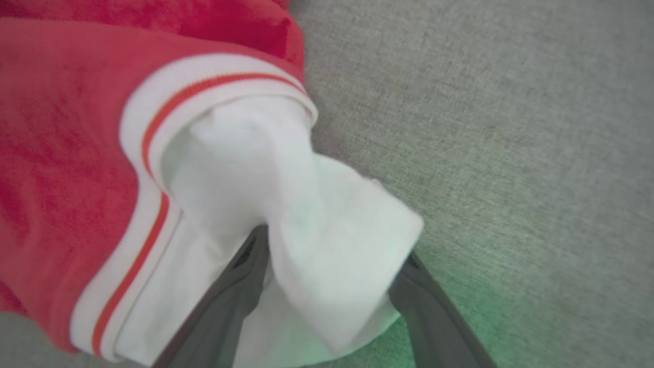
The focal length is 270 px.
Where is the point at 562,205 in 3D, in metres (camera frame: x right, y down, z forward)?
(0.083, 0.008, 0.095)

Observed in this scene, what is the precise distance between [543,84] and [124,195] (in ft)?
0.537

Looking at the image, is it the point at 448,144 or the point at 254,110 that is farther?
the point at 448,144

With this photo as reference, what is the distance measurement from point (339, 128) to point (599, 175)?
0.096 m

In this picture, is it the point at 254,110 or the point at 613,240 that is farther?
the point at 613,240

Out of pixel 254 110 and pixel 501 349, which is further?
pixel 501 349

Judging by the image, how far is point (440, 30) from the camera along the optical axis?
0.107 meters

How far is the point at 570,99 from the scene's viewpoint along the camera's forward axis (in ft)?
0.336

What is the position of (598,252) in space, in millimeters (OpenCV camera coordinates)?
(95, 24, 93)

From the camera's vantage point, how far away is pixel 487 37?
0.107 m

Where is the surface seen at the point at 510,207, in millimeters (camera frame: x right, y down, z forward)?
(64, 8, 95)

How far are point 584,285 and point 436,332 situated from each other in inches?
2.64

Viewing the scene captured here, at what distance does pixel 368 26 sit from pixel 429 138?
51 mm

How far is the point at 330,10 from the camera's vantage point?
0.354 feet

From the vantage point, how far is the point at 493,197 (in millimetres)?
95

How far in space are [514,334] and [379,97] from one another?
0.310ft

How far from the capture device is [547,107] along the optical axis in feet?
0.333

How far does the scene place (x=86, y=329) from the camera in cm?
8.4

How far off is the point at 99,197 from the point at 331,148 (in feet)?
0.291

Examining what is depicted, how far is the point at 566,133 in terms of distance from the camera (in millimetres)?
100

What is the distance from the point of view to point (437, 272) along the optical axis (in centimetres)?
9.2
